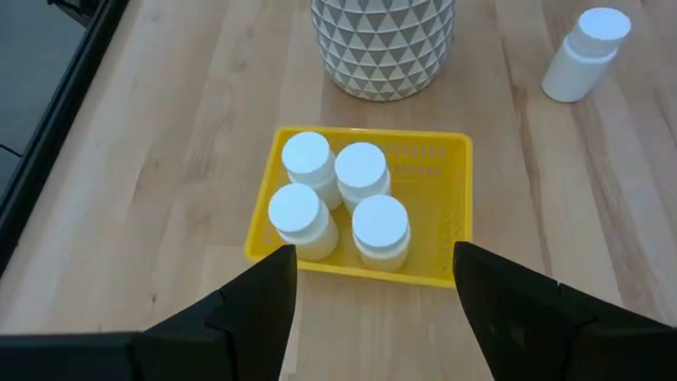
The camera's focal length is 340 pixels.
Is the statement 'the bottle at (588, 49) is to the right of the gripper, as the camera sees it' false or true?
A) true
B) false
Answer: A
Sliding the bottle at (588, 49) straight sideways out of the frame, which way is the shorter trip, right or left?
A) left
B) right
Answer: B
